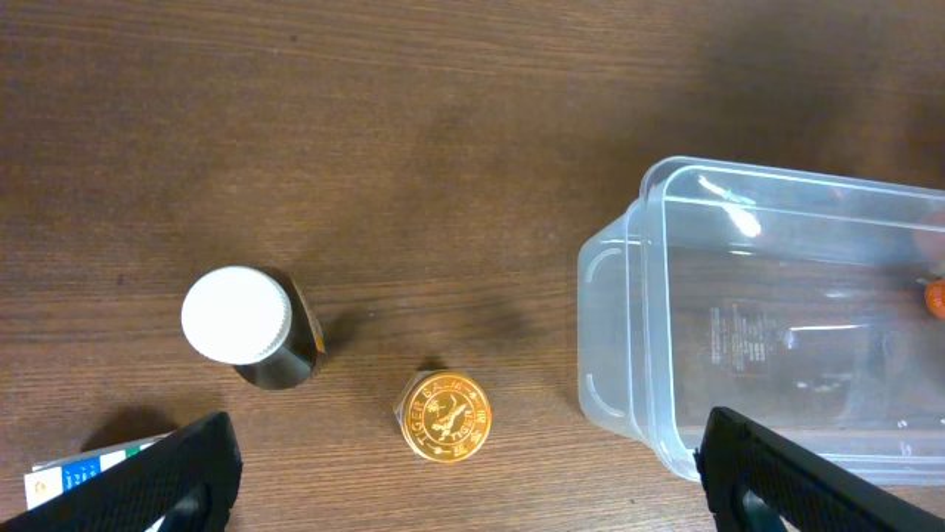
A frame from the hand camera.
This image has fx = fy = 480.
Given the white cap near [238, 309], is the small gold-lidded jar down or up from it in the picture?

down

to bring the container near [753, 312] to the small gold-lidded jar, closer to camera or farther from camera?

closer

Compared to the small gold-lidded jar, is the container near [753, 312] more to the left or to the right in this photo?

right

